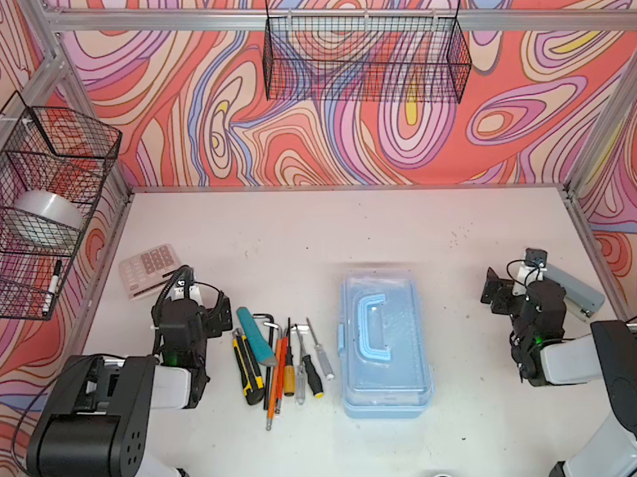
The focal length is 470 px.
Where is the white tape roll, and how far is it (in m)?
(51, 223), 0.713 m
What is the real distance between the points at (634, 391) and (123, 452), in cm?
52.1
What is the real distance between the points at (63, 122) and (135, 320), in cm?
43.3
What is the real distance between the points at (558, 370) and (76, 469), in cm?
62.7
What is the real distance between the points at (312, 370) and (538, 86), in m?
0.799
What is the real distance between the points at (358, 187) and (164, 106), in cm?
52.3
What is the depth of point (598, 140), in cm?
114.9
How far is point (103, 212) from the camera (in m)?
1.183
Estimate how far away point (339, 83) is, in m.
1.067
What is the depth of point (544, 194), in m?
1.268
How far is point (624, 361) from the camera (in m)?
0.512
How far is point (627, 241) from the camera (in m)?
1.066
